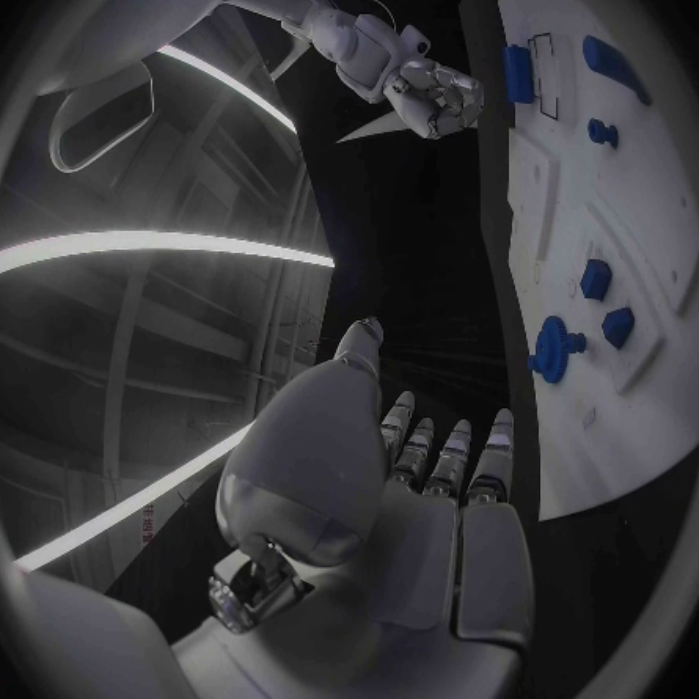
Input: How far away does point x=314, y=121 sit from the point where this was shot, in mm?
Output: about 1098 millimetres
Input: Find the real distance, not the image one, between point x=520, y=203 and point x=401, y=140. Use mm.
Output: about 1071 millimetres
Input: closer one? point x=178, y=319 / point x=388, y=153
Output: point x=388, y=153
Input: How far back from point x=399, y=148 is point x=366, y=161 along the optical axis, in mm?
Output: about 154 millimetres
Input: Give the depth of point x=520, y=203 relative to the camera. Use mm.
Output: about 211 millimetres
